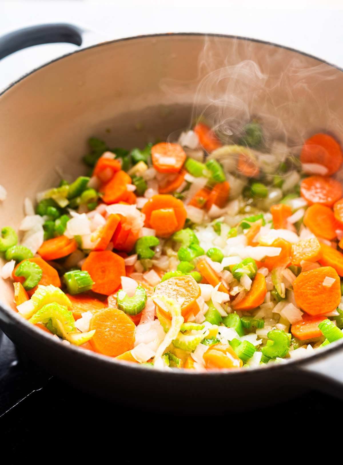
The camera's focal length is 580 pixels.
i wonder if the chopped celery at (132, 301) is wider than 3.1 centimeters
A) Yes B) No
B

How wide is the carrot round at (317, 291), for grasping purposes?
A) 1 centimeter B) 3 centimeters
B

